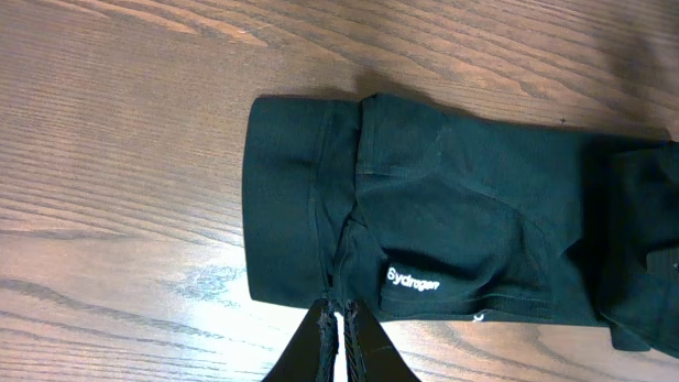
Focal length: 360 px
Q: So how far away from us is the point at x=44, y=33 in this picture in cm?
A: About 29.6 cm
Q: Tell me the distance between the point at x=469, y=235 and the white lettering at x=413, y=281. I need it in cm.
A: About 6.8 cm
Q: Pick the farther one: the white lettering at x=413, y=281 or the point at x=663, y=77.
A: The point at x=663, y=77
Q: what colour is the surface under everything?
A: brown
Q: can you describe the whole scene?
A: a dark garment-like cloth with some white lettering is spread and folded across a brown wood-grain surface, running off the right side of the view. the black fingers of a gripper poke in from the bottom, close to the cloth's lower edge. the rest of the surface looks clear.
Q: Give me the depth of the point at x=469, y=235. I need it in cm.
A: About 32.5 cm
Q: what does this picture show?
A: a dark piece of fabric, probably a garment, lies loosely folded on a wooden surface with black gripper fingers at the bottom edge.
